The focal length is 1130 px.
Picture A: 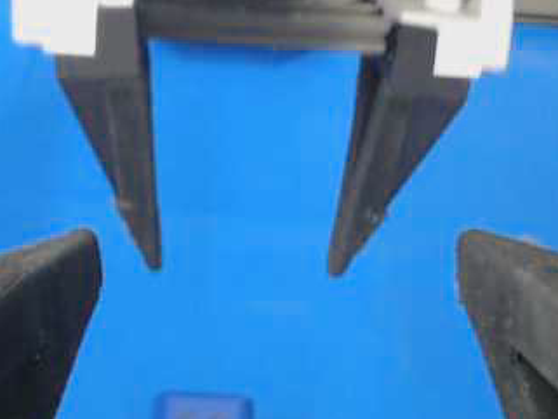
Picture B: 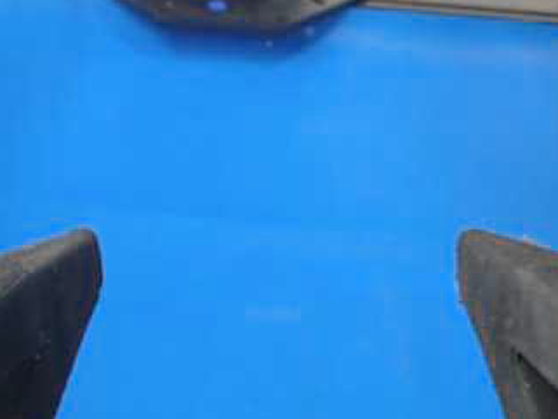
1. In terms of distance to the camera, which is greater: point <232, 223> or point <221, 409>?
point <232, 223>
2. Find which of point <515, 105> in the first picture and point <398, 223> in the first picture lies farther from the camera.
point <515, 105> in the first picture
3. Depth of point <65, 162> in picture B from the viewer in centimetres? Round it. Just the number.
63
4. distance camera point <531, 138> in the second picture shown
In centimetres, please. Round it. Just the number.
69
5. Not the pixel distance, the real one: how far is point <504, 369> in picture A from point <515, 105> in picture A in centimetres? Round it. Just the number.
60
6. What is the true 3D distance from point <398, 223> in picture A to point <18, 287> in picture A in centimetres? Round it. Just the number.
51
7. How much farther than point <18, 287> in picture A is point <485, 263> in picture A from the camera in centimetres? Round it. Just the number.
2
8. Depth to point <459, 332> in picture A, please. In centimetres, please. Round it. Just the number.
56
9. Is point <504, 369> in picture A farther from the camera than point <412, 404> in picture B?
No
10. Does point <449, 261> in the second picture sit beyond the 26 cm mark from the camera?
Yes
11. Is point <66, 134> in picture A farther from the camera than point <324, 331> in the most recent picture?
Yes
